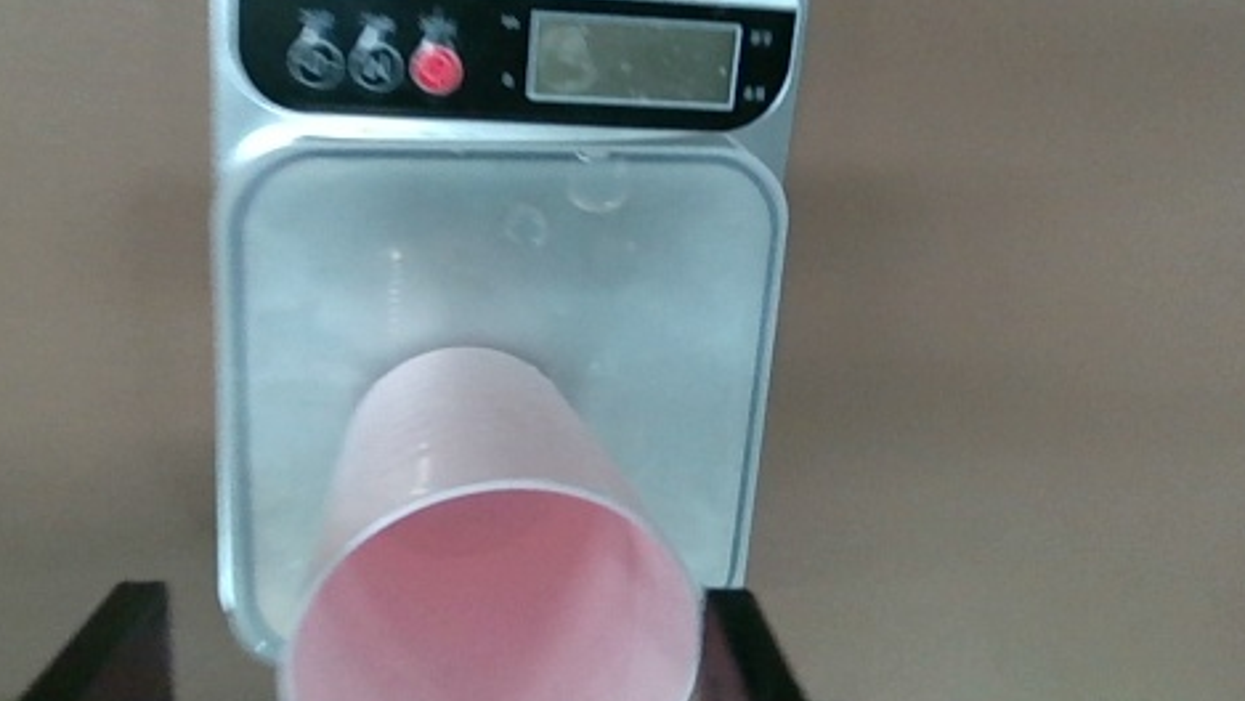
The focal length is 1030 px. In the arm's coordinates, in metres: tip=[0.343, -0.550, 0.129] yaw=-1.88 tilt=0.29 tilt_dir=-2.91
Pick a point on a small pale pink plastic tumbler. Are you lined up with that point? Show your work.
Small pale pink plastic tumbler: at (489, 620)
Spot straight below the gripper: (408, 420)
Offset right in the picture ~ 0.016 m
Offset up in the picture ~ -0.053 m
Picture right, in the arm's axes = (cos(yaw), sin(yaw)) = (cos(-1.88), sin(-1.88)) = (-0.304, -0.953)
Picture up, in the arm's axes = (-sin(yaw), cos(yaw)) = (0.953, -0.304)
Move = offset right * picture right + offset up * picture up = 0.016 * (-0.304, -0.953) + (-0.053) * (0.953, -0.304) = (-0.055, 0.001) m
Target = tip + move = (0.343, -0.550) + (-0.055, 0.001) = (0.288, -0.549) m
Length of the move = sqrt((-0.055)**2 + 0.001**2) = 0.055 m
Lined up (within 0.02 m)? 0.055 >= 0.02, so no
